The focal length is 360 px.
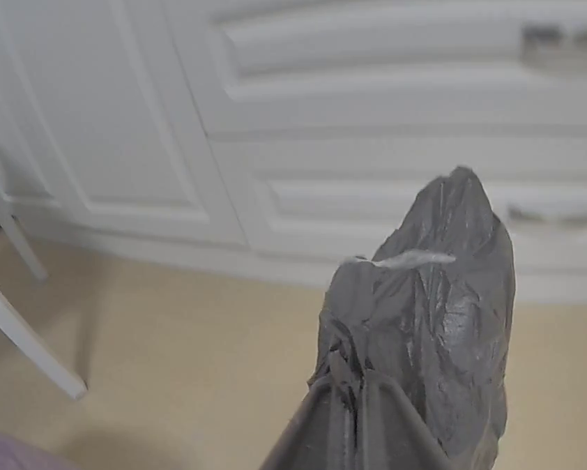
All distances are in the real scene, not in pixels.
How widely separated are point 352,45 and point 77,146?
19.02 inches

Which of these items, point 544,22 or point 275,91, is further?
point 275,91

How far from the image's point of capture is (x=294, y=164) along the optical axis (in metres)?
0.414

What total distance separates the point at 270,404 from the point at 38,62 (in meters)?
0.582

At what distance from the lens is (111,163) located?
541 mm

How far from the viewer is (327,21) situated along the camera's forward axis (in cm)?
28.9

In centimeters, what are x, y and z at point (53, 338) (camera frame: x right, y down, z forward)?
(-44.1, 19.5, 60.4)

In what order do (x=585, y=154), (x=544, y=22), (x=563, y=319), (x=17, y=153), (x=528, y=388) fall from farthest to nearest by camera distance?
(x=17, y=153) → (x=563, y=319) → (x=528, y=388) → (x=585, y=154) → (x=544, y=22)

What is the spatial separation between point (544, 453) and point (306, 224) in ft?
1.268

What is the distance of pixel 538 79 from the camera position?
25.0cm

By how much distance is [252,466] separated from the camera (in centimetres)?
38.2

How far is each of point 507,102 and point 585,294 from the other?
12.13 inches

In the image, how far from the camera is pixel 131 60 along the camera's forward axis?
0.395 meters

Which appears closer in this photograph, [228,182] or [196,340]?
[228,182]

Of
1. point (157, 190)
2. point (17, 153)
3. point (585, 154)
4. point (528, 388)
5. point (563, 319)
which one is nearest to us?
point (585, 154)

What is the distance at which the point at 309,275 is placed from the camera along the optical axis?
0.554 meters

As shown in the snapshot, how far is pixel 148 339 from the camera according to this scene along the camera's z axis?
0.565m

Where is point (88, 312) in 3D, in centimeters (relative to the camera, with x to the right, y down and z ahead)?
(-38.4, 14.9, 64.1)

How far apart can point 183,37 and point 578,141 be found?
419 mm

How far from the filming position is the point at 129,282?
686 millimetres

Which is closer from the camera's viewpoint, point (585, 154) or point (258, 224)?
point (585, 154)

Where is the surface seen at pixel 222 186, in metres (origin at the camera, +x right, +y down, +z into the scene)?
(-0.096, -0.063, 0.481)

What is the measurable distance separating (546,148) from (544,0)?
5.52 inches
